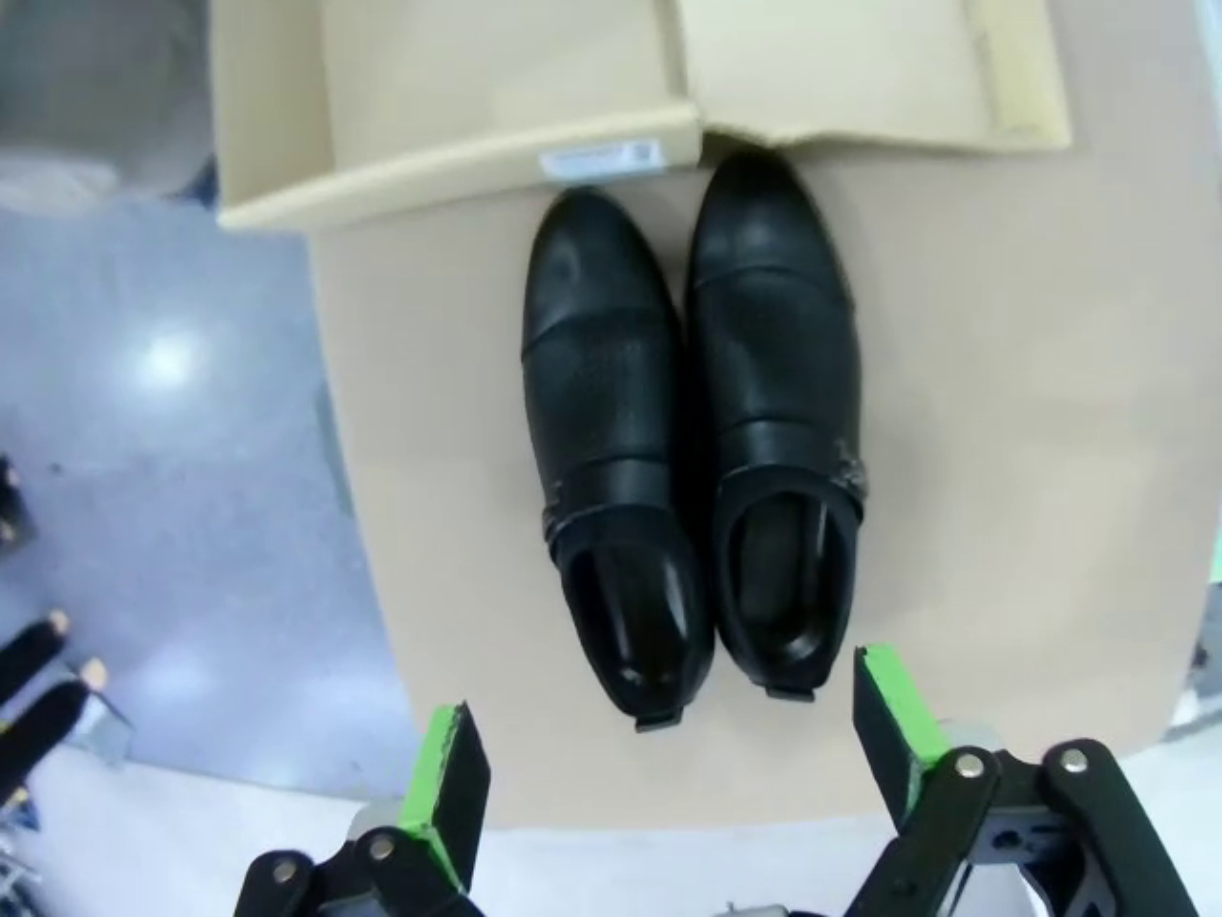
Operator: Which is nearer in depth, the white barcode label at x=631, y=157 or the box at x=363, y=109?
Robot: The white barcode label
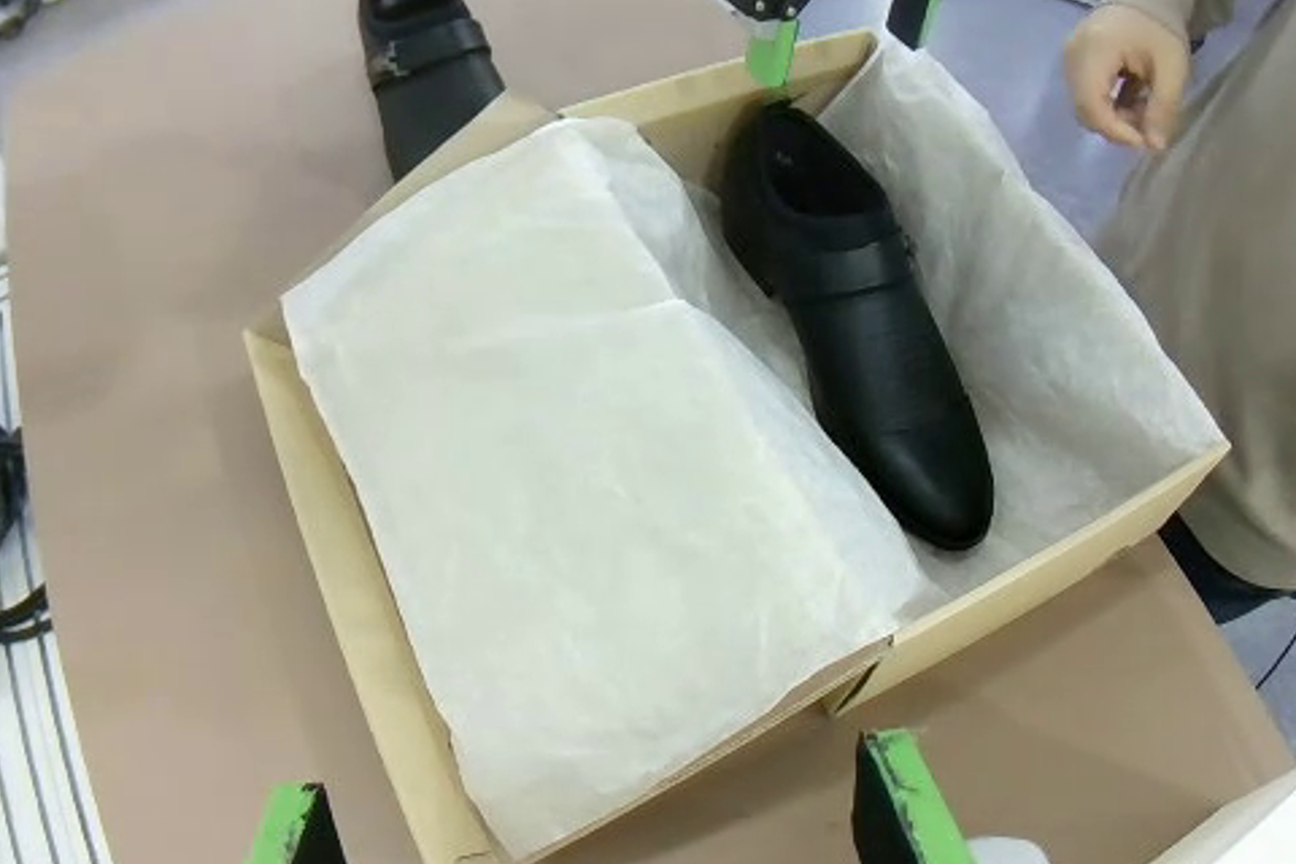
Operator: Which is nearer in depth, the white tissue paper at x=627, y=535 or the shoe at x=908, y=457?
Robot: The white tissue paper
